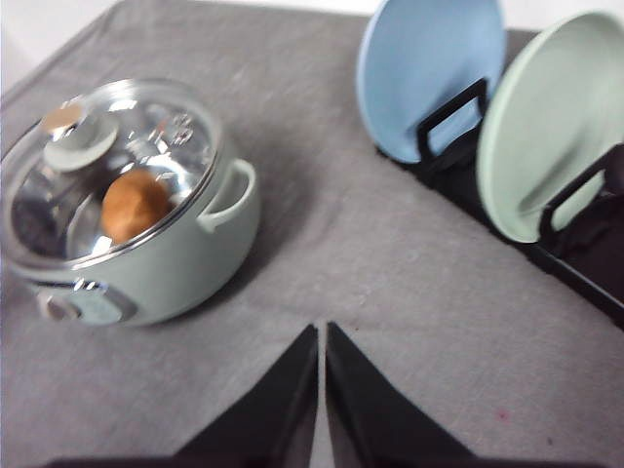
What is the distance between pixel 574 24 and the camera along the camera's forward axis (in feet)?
1.10

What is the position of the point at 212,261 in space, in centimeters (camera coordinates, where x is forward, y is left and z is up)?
(42.1, 10.4, -2.8)

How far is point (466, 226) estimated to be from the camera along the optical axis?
1.548ft

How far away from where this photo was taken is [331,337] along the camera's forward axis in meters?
0.12

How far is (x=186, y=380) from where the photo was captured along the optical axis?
427 mm

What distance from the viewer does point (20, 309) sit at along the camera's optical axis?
1.686 ft

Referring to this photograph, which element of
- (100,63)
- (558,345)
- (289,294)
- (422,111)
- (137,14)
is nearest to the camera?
(558,345)

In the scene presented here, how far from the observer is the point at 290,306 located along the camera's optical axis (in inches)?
17.85

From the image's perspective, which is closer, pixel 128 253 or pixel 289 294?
pixel 128 253

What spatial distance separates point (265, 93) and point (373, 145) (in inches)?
8.19

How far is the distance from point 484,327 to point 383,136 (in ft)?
0.71

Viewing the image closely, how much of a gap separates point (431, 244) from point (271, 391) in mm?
400

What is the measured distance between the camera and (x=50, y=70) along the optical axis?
0.83 meters

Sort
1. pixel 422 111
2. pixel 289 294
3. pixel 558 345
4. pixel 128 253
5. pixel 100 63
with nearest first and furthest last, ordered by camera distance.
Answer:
pixel 128 253, pixel 558 345, pixel 289 294, pixel 422 111, pixel 100 63

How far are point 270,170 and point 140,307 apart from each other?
0.24m

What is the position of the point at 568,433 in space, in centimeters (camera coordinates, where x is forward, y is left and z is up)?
(34.7, -19.5, -15.7)

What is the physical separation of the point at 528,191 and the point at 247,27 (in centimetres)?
58.8

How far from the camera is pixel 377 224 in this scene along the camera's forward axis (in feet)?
1.62

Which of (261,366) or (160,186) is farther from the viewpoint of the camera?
(160,186)

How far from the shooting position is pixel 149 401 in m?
0.42

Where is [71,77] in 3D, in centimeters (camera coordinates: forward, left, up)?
(79.7, 44.8, 28.0)

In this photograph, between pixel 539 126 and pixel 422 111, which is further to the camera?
pixel 422 111

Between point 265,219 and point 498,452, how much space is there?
0.33m
